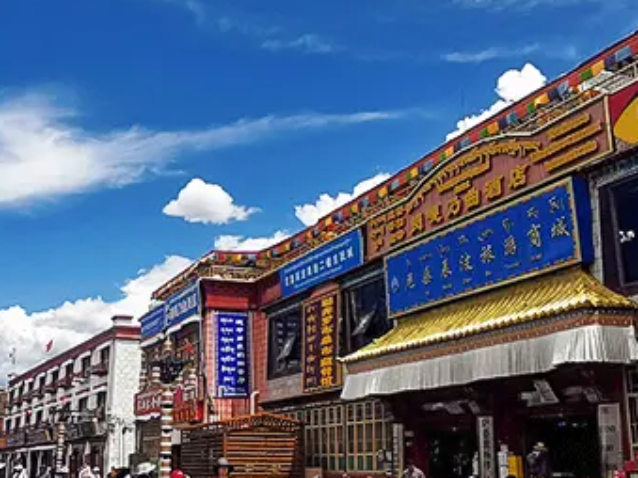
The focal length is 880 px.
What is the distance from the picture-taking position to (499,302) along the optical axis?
69.0 ft

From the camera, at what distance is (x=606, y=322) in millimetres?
17534

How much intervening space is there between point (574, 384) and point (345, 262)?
9.75 meters

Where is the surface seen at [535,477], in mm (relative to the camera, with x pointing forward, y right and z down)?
(18572, 4290, 4835)

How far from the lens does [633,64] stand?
1908 centimetres

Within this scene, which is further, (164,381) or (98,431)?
(98,431)

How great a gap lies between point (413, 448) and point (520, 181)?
835 centimetres

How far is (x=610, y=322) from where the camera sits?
57.6 feet

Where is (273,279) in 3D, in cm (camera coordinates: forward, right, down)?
(3268, -175, 151)

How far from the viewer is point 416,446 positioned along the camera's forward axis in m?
24.9

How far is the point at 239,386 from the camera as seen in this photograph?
33.3 m

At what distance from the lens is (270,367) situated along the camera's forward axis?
106ft

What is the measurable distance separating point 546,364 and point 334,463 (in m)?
11.8

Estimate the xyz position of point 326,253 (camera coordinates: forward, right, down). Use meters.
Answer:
(29.12, 0.15, 0.48)

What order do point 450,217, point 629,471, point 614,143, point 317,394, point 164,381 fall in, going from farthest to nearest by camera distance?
1. point 164,381
2. point 317,394
3. point 450,217
4. point 614,143
5. point 629,471

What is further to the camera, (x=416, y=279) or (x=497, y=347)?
(x=416, y=279)

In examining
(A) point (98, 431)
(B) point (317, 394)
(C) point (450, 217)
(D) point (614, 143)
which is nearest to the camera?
(D) point (614, 143)

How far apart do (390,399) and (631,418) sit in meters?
8.26

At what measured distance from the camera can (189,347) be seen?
36.2 m

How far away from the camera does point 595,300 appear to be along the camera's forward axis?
17.5 meters

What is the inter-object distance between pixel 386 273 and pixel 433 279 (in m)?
2.30

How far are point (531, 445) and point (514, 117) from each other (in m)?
7.78

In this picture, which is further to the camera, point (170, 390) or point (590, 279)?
point (170, 390)
